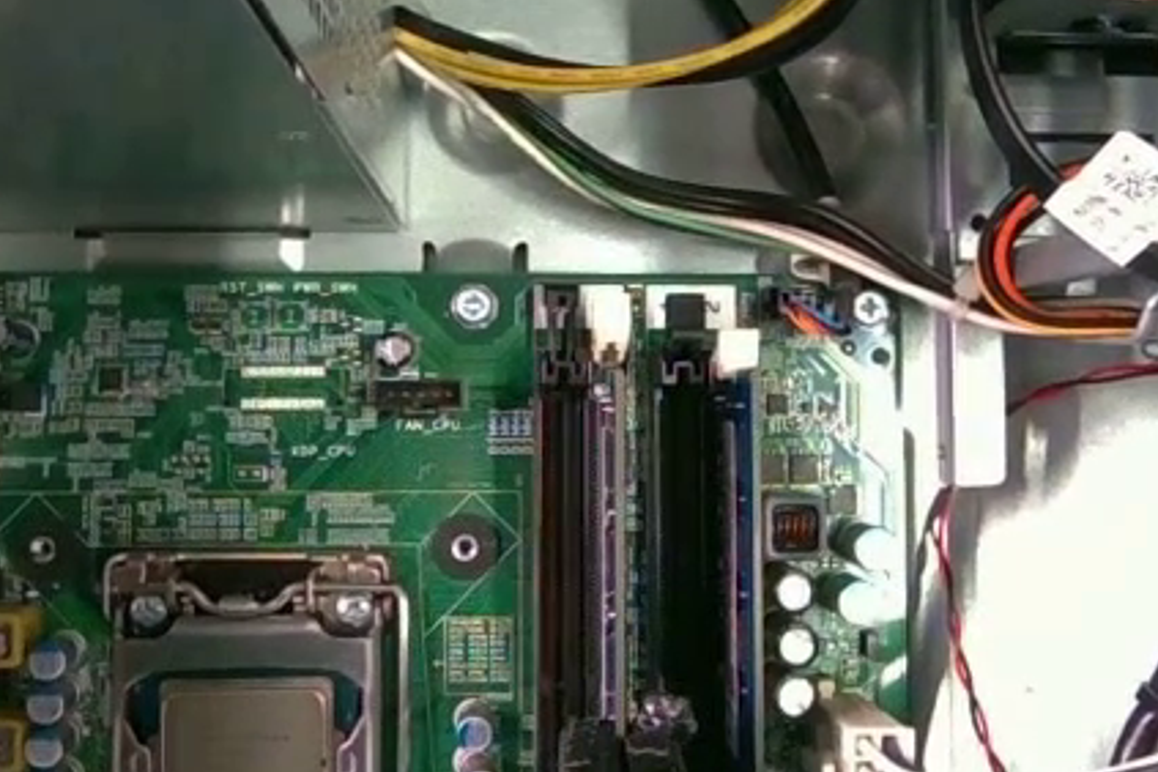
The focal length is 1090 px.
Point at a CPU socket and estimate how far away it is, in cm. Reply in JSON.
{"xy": [261, 669], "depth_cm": 18.8}
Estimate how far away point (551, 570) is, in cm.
19.3
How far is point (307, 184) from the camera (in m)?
0.161
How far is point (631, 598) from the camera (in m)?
0.192
